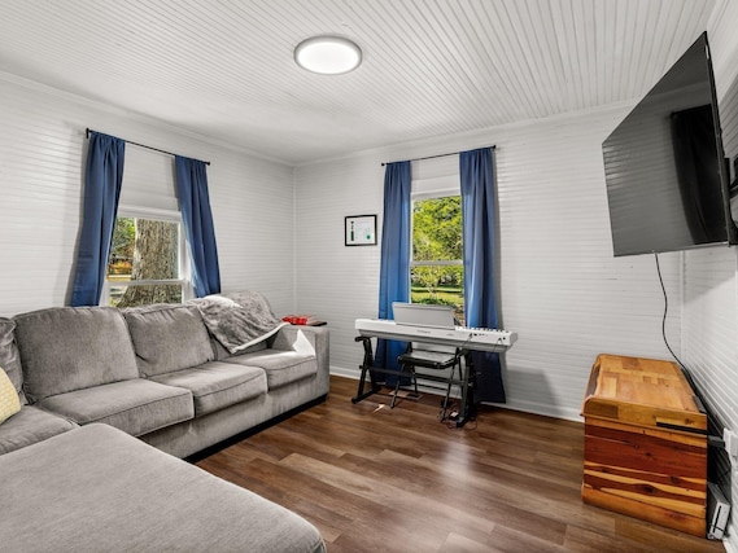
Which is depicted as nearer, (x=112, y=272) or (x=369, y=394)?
(x=112, y=272)

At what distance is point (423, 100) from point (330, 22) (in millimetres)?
1269

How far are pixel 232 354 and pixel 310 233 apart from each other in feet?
6.52

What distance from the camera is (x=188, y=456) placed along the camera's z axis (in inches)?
106

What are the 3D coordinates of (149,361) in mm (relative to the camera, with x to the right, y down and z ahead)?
(-1630, 636, 3047)

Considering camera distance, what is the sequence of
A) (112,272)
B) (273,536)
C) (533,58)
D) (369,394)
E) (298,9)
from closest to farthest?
(273,536) < (298,9) < (533,58) < (112,272) < (369,394)

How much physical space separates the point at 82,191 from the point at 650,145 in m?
3.74

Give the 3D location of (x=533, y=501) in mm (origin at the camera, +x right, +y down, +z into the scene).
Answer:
(889, 1222, 2305)

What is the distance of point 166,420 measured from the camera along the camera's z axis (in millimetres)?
2481

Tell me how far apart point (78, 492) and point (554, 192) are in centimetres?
377

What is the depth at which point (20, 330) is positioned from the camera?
2525mm

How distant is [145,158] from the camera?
363 cm

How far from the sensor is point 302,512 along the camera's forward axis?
7.10ft

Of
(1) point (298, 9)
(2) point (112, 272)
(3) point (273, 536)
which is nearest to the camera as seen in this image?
(3) point (273, 536)

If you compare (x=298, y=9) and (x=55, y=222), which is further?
(x=55, y=222)

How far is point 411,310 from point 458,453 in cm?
126

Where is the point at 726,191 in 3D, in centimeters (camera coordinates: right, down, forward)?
(132, -32, 160)

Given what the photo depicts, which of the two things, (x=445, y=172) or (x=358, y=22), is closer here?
(x=358, y=22)

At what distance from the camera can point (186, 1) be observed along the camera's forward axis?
202 centimetres

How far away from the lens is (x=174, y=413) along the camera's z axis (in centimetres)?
252

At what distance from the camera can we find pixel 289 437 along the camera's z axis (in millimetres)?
3119

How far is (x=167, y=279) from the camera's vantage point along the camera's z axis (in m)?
3.89

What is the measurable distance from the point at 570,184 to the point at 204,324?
335 centimetres
